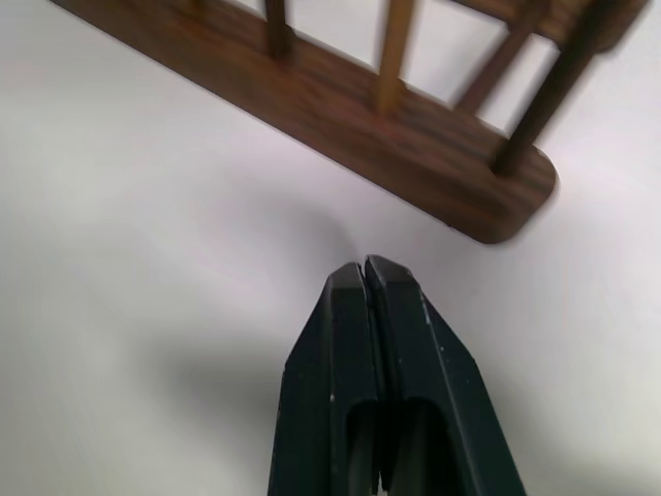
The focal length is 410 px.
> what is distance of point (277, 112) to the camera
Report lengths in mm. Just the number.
134
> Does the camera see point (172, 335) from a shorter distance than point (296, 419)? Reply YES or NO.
NO
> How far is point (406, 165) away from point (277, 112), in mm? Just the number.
47
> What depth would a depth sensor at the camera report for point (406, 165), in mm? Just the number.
119
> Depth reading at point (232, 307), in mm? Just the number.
109
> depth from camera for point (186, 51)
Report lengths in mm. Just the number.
140
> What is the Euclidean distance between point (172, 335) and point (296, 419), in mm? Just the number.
60
